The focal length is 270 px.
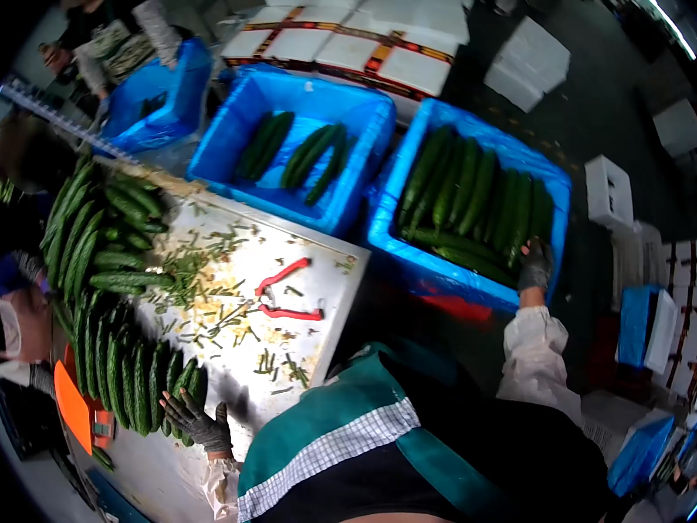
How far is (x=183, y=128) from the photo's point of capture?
703 mm

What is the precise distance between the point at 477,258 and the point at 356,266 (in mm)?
263

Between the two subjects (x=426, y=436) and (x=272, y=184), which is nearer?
(x=426, y=436)

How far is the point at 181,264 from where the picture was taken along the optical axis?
0.496m

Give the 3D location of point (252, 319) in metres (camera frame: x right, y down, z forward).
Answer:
(-0.183, 0.108, 0.480)

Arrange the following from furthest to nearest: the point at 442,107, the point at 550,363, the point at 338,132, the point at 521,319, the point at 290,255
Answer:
the point at 338,132 → the point at 442,107 → the point at 290,255 → the point at 521,319 → the point at 550,363

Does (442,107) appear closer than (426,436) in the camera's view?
No

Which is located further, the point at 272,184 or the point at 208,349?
the point at 272,184

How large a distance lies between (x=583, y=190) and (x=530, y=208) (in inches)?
53.38

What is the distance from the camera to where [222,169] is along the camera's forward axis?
67.7cm

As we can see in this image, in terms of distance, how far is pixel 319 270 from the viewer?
47.1cm

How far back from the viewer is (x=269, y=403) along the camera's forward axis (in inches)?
18.15

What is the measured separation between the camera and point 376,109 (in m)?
0.560

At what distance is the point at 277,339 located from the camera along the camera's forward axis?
471 mm

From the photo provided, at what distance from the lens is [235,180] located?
73.5 centimetres

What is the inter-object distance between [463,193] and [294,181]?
0.455 meters

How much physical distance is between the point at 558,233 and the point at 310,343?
2.003 feet

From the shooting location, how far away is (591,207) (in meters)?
1.168

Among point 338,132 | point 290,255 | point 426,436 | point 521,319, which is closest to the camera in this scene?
point 426,436

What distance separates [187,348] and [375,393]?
0.457 m

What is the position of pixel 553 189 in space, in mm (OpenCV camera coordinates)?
(529, -191, 525)

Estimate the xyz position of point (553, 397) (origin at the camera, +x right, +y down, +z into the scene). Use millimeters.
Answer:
(250, 170, 225)

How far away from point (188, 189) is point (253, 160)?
310mm
